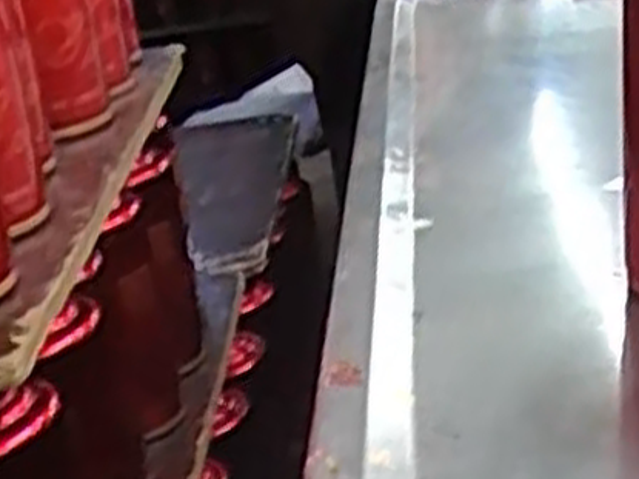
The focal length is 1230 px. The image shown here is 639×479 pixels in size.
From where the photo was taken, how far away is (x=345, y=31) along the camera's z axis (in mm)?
1427

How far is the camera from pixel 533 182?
5.422 feet

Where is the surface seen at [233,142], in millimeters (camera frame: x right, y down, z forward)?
(-98, -109, 1425)

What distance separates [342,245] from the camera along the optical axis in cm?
68.9

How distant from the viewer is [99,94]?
801 millimetres

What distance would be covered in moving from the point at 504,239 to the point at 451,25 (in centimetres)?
57.1

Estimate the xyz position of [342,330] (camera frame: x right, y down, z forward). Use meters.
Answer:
(0.012, 0.049, 0.657)

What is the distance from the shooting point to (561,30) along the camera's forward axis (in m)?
1.233

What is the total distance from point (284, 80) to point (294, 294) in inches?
28.72

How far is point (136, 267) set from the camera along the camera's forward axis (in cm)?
78.6

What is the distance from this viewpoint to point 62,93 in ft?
2.548

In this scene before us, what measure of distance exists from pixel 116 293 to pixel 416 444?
0.312 meters

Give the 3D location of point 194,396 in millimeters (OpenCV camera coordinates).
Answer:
(-92, 116, 907)

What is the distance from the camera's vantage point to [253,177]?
4.363ft

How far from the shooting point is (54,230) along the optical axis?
665 mm
